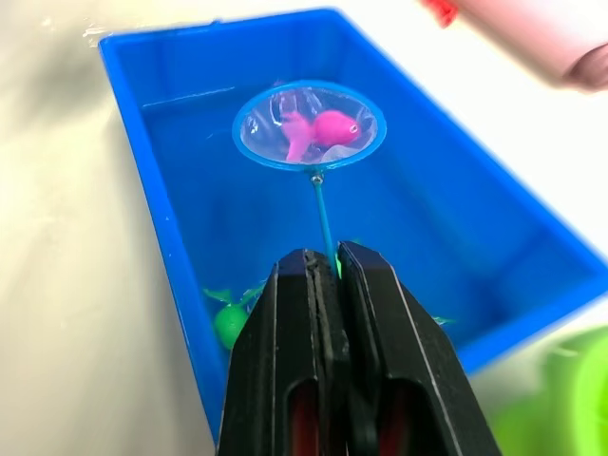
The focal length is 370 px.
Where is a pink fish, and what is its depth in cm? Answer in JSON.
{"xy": [322, 129], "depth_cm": 18.6}
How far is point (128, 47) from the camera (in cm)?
25.4
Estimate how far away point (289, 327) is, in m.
0.062
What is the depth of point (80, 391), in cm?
19.2
